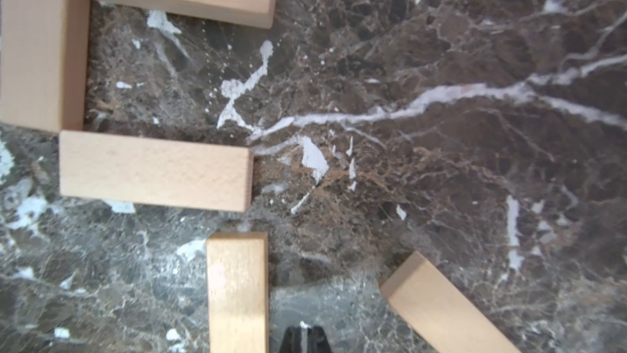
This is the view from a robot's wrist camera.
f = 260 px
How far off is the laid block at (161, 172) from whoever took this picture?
12.4 centimetres.

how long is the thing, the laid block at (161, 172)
9.1 centimetres.

